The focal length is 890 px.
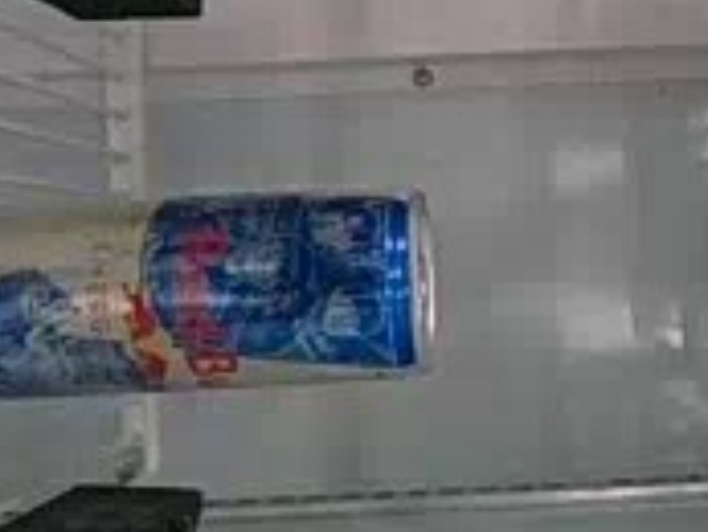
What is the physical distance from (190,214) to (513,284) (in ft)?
0.616

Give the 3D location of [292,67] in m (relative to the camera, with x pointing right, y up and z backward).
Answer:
(-0.025, 0.087, -0.399)

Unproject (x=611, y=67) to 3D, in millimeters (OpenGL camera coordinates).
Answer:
(113, 87, -376)

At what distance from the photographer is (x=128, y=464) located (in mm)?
395

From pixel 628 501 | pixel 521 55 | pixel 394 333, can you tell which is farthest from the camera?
pixel 521 55

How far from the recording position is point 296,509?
1.225ft

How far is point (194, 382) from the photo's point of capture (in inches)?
9.61

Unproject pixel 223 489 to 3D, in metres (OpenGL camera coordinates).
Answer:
(-0.055, -0.097, -0.406)

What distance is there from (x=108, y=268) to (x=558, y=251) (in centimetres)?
21.2

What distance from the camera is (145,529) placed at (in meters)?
0.166

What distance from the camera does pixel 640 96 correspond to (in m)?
0.375

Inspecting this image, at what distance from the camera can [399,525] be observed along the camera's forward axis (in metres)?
0.352

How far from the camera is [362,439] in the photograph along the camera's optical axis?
400 mm

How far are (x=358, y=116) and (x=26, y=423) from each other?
193 millimetres

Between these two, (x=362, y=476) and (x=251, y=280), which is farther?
(x=362, y=476)

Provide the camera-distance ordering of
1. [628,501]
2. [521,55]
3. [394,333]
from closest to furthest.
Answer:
1. [394,333]
2. [628,501]
3. [521,55]

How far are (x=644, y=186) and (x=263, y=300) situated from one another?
0.706ft

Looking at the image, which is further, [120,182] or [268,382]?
[120,182]

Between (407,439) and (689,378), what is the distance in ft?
0.419

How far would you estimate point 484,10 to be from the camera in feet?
1.253

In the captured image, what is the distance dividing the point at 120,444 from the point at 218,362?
182mm

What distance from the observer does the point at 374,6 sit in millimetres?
390

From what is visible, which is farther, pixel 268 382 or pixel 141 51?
pixel 141 51
